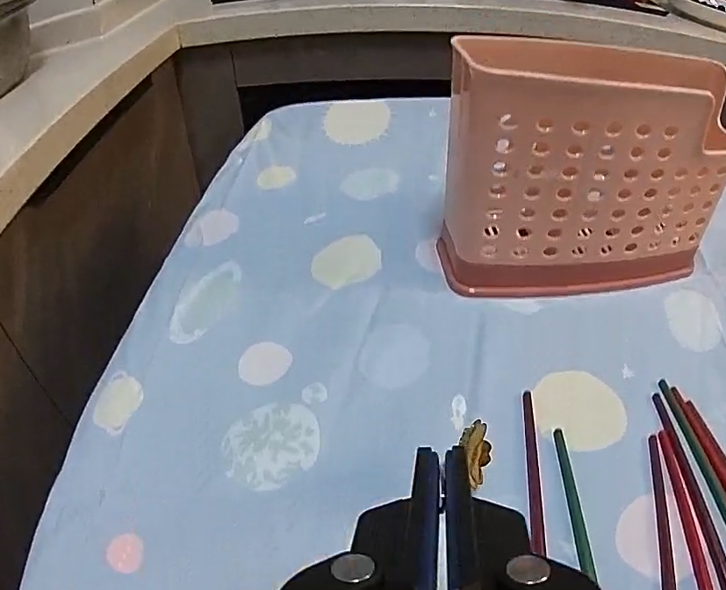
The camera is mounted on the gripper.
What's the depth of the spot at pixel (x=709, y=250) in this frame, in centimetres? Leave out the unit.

35.3

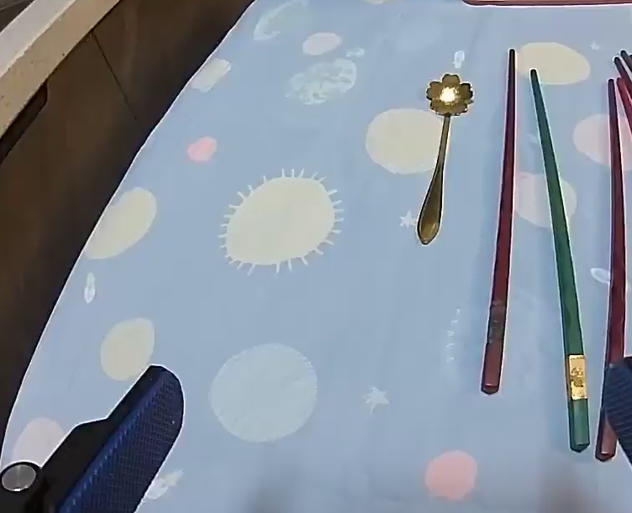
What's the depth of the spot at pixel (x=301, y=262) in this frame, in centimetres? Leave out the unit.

25.7

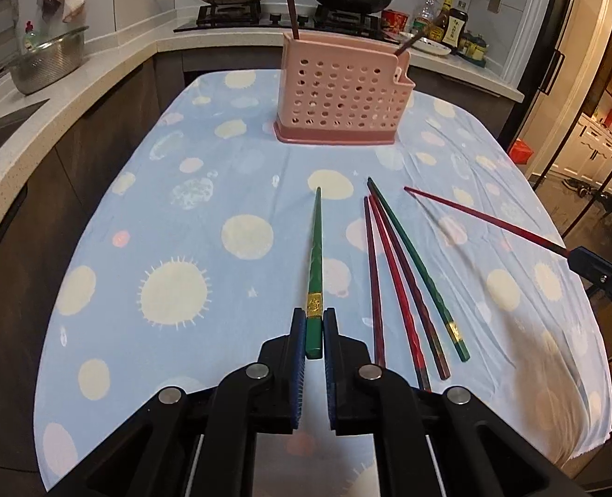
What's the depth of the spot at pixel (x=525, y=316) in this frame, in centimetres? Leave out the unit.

24.5

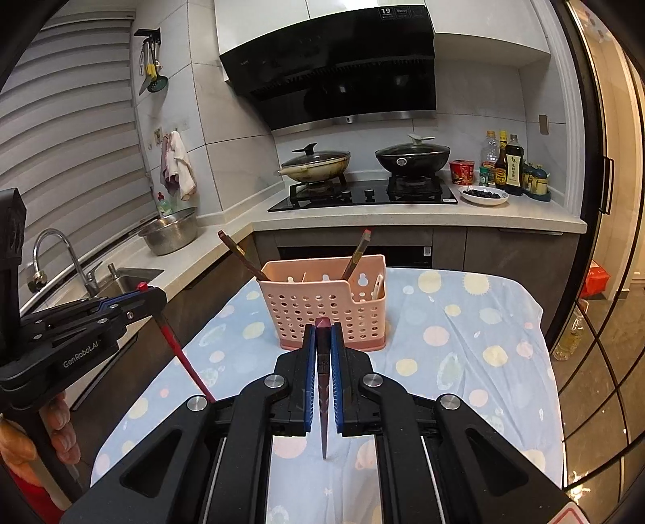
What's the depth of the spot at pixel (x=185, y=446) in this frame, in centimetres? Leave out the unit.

4.4

